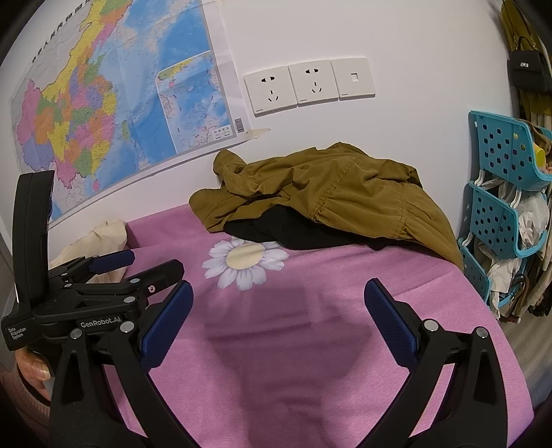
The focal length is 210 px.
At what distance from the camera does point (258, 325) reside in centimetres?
20.9

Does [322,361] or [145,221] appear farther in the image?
[145,221]

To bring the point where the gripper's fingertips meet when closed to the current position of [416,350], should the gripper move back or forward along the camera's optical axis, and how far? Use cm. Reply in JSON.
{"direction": "back", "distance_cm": 7.2}

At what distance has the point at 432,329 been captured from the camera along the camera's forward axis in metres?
0.061

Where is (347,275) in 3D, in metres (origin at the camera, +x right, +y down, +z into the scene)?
(0.084, 0.057, 0.233)

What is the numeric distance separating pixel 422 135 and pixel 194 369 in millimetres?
628

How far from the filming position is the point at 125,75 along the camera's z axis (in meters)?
0.303

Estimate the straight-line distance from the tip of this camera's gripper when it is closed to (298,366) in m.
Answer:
0.098

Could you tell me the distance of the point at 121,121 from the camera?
0.363 metres

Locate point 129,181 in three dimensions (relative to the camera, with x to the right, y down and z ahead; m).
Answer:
(-0.346, -0.107, 0.413)

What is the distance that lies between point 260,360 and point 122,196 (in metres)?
0.479

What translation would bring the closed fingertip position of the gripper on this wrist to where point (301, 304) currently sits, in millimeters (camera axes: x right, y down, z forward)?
(27, 49, 90)

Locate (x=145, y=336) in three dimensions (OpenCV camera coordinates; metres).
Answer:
(-0.049, 0.041, 0.061)

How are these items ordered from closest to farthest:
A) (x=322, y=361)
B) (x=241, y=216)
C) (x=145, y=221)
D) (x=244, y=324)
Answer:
(x=322, y=361), (x=244, y=324), (x=241, y=216), (x=145, y=221)

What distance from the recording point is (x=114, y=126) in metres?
0.367

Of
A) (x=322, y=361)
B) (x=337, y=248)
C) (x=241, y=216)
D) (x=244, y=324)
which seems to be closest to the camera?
(x=322, y=361)

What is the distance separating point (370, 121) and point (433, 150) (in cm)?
21.2

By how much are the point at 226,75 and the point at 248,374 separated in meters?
0.482

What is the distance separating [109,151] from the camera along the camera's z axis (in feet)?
1.293

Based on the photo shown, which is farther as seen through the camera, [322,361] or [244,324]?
[244,324]

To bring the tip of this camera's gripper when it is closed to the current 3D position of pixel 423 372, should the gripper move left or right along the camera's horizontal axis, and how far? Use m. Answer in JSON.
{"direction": "right", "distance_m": 0.046}

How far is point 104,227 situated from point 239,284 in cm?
42.8

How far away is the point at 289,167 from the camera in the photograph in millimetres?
354

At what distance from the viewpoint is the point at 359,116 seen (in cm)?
39.2

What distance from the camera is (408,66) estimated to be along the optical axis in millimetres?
311

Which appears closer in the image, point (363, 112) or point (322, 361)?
point (322, 361)

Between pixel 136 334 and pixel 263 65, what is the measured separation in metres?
0.453
